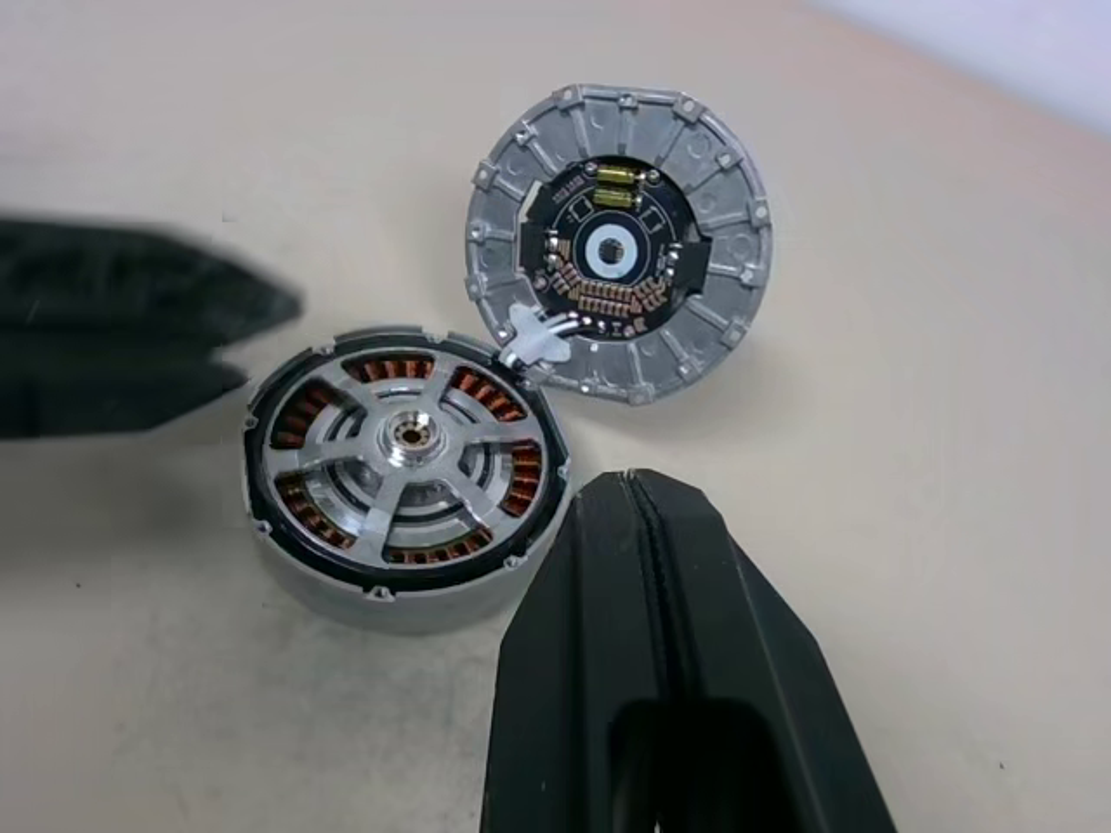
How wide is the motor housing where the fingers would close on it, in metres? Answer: roughly 0.088 m
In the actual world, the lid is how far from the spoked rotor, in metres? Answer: roughly 0.081 m
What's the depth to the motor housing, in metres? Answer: roughly 0.174 m
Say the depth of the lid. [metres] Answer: roughly 0.205 m
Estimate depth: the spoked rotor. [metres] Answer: roughly 0.193 m
